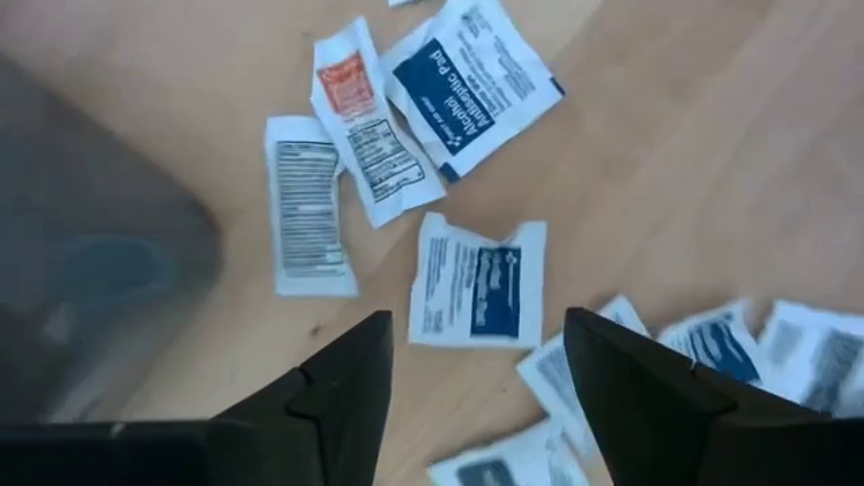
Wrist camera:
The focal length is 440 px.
distance left right from fingers to the blue label at (x=454, y=112)? Report lengths in mm. Answer: left: 4
does the gripper need to shift left to line up with the white packet at (x=385, y=161)
Yes or no? Answer: Yes
What's the approach distance from the fingertips to the white packet at (x=385, y=161)? Report lengths in mm. Answer: 53
In the tool frame, what's the up/down move from the current aim to the white packet at (x=385, y=161)? Report lengths in mm. Answer: up: 32
The blue label at (x=454, y=112): how far in front of the fingers, along the direction the hand points? Report lengths in mm. Answer: 58
In the gripper's own coordinates, how far up or down is the blue label at (x=454, y=112) from its approach axis? Report lengths in mm. Answer: up: 48
